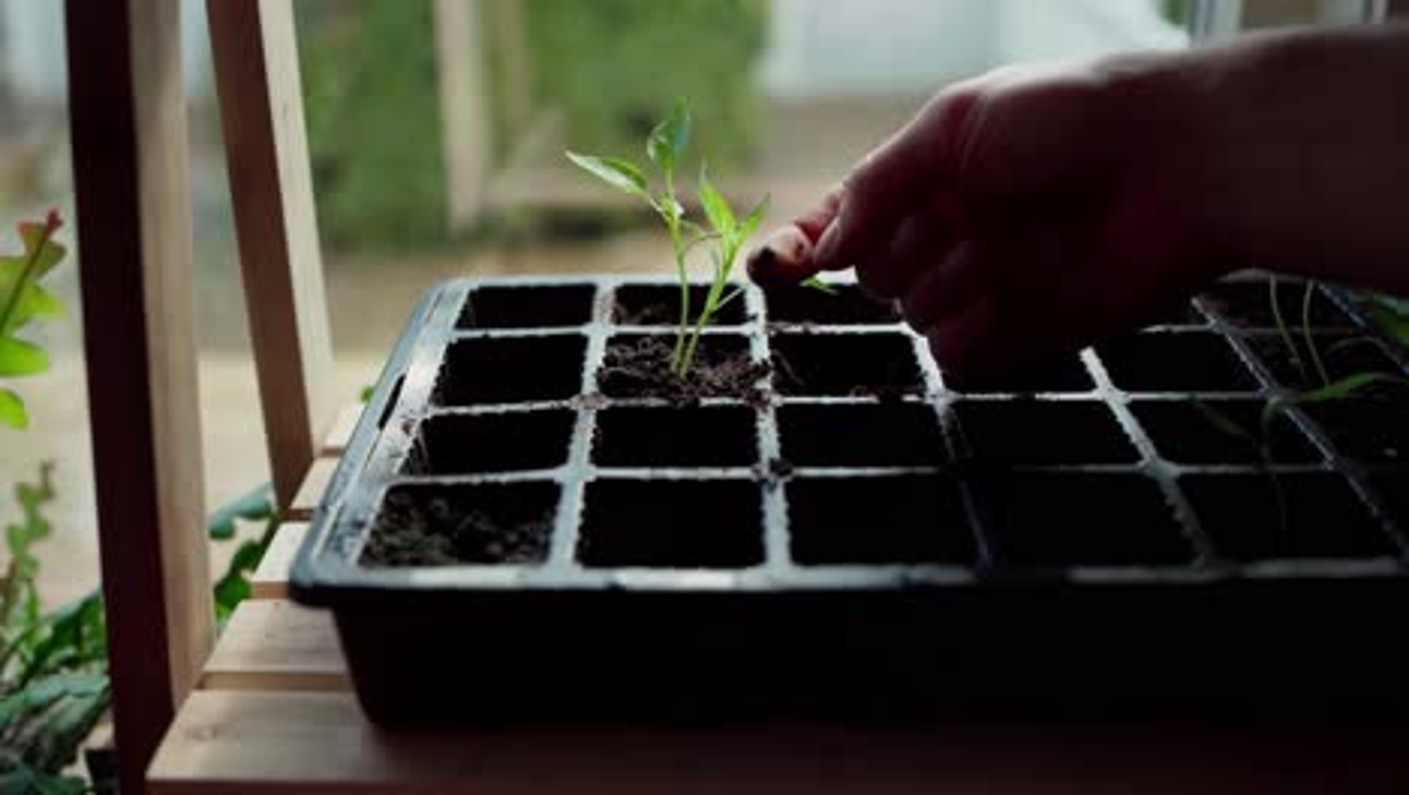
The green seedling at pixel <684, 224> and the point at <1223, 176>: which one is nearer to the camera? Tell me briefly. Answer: Pretty sure it's the point at <1223, 176>.
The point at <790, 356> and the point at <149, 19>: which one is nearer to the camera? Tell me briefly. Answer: Pretty sure it's the point at <149, 19>.
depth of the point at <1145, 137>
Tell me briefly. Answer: The point at <1145, 137> sits about 49.5 centimeters away.
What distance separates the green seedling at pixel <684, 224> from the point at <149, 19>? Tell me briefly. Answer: About 16.7 centimeters.
